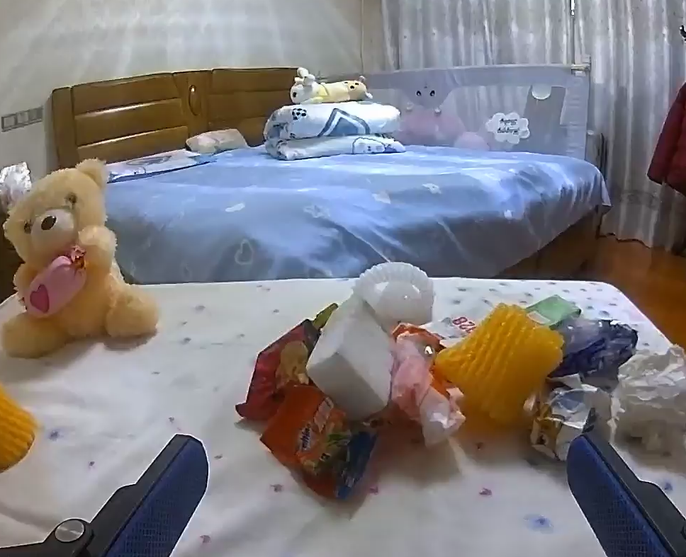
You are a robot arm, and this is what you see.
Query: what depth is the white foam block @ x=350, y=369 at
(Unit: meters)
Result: 0.270m
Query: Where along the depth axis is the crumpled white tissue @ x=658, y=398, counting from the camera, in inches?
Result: 9.4in
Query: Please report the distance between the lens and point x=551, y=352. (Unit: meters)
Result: 0.276m
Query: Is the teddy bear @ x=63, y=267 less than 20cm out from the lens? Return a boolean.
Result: False
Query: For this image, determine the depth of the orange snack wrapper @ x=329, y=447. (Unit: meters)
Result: 0.260m
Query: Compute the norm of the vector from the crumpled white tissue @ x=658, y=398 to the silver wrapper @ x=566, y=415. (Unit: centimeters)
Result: 7.1cm
